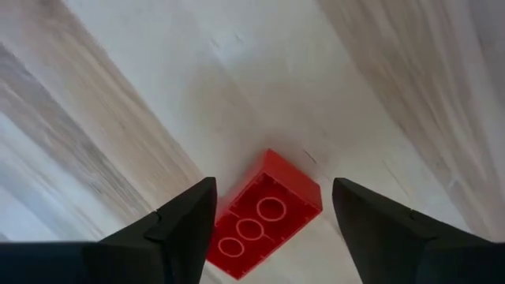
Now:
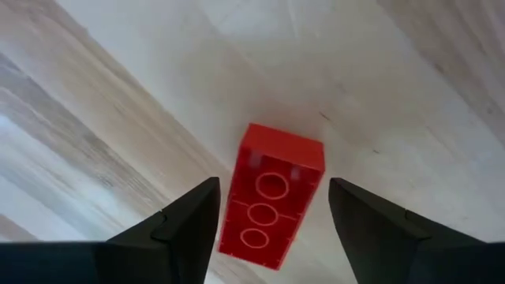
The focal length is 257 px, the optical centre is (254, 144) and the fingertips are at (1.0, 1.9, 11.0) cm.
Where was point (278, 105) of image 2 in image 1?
[270, 141]
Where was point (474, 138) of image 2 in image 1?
[426, 186]
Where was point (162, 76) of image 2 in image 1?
[169, 100]
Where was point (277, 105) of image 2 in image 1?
[269, 140]
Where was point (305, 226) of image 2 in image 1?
[280, 250]
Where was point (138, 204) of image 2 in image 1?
[123, 213]
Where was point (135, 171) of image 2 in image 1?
[127, 182]
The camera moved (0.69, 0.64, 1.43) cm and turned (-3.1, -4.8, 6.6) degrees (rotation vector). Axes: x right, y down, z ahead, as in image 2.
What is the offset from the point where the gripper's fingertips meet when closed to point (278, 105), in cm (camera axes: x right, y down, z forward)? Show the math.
In image 1: (270, 141)
Lens distortion: small
Corrected for the turn = (270, 141) rotated by (3.1, 4.8, -6.6) degrees = (291, 124)
Disparity in y = 124 − 105 = 19 px
Pixels from centre = 124 − 144 = -20 px
Depth = (focal length × move down − pixels from centre × move ahead) ÷ disparity = (257 × 0.64 − (-20) × 1.43) ÷ 19 = (164.48 − (-28.6)) ÷ 19 = 193.08 ÷ 19 = 10.2 cm
Right of the camera = (x − centre x) × depth ÷ focal length = (278 − 254) × 10.2 ÷ 257 = 1.0 cm
Down from the camera = (y − centre y) × depth ÷ focal length = (105 − 144) × 10.2 ÷ 257 = -1.5 cm
Offset = (right, down, depth) − fingertips = (1.0, -1.5, 10.2) − (1.0, 1.9, 11.0) = (0.0, -3.4, -0.8) cm
If I closed now, would that point be between the fingertips? no
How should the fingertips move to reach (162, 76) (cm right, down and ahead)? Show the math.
In image 1: (169, 100)
Lens distortion: small
Corrected for the turn = (169, 100) rotated by (3.1, 4.8, -6.6) degrees = (186, 96)
Disparity in x = 186 − 162 = 24 px
Pixels from centre = 186 − 254 = -68 px
Depth = (focal length × move right − pixels from centre × move ahead) ÷ disparity = (257 × 0.69 − (-68) × 1.43) ÷ 24 = (177.33 − (-97.24)) ÷ 24 = 274.57 ÷ 24 = 11.4 cm
Right of the camera = (x − centre x) × depth ÷ focal length = (162 − 254) × 11.4 ÷ 257 = -4.1 cm
Down from the camera = (y − centre y) × depth ÷ focal length = (76 − 144) × 11.4 ÷ 257 = -3.0 cm
Offset = (right, down, depth) − fingertips = (-4.1, -3.0, 11.4) − (1.0, 1.9, 11.0) = (-5.1, -4.9, 0.4) cm
If I closed now, would that point be between the fingertips? no
